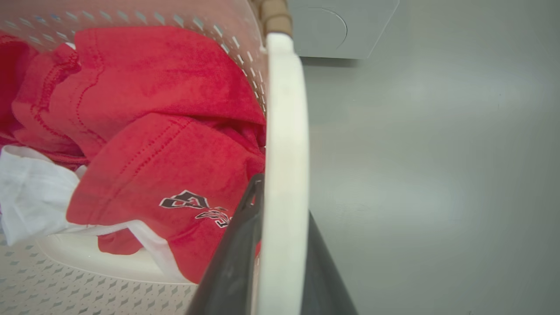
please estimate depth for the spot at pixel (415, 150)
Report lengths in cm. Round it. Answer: Its depth is about 23 centimeters.
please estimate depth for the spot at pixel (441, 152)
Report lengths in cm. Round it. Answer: Its depth is about 23 centimeters.
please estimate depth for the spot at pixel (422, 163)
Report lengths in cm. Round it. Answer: Its depth is about 23 centimeters.
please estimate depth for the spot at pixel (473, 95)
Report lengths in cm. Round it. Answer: Its depth is about 24 centimeters.
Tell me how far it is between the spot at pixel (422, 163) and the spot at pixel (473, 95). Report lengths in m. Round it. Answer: Looks like 0.10 meters.
